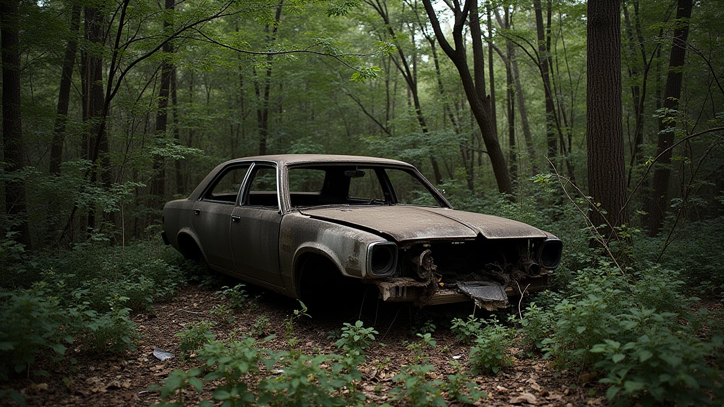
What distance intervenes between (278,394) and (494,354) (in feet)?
5.33

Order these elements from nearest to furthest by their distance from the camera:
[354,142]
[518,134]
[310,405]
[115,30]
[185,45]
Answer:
[310,405] < [185,45] < [115,30] < [354,142] < [518,134]

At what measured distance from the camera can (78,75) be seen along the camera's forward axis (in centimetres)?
1305

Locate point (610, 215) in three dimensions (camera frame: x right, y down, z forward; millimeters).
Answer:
(3122, 153, 6012)

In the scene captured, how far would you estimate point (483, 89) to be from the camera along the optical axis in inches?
395

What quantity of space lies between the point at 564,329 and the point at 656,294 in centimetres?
110

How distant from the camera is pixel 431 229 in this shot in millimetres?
4164

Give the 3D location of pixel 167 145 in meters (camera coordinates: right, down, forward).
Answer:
(-3.23, -0.96, 7.93)

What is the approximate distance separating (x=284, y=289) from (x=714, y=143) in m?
4.72

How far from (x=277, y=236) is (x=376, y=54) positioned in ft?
13.0

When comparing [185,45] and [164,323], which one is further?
[185,45]

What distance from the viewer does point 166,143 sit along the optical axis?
8.44 metres

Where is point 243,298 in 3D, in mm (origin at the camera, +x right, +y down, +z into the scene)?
(-1355, 1083, 5473)

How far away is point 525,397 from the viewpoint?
307cm

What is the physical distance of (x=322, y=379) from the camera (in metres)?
2.71

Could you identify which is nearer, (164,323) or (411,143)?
(164,323)

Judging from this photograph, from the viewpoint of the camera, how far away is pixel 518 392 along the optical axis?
3.18 m

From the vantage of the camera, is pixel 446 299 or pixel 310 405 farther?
pixel 446 299

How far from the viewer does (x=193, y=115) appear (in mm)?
11758

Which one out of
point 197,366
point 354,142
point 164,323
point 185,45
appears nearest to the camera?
point 197,366

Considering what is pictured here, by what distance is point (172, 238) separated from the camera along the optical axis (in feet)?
23.0

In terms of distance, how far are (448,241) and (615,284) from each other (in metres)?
1.65

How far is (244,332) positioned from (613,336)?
3.25 meters
